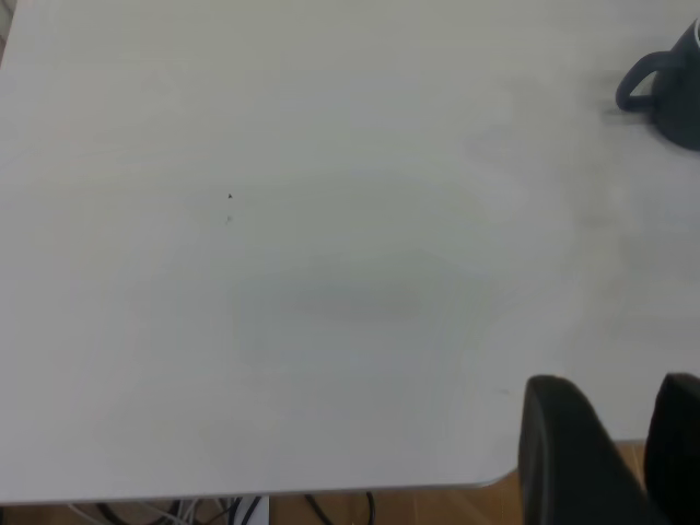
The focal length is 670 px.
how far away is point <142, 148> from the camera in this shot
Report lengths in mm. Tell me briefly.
The camera is 579 mm from point <142, 148>.
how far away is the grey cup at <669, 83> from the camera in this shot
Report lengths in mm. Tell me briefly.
The camera is 524 mm from the grey cup at <669, 83>.
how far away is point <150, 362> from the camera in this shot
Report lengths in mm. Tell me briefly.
The camera is 495 mm from point <150, 362>.
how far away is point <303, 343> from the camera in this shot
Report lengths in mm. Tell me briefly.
The camera is 496 mm from point <303, 343>.
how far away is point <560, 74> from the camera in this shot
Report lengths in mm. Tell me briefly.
The camera is 594 mm from point <560, 74>.
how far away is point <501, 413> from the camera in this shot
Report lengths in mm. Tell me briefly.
The camera is 468 mm from point <501, 413>.
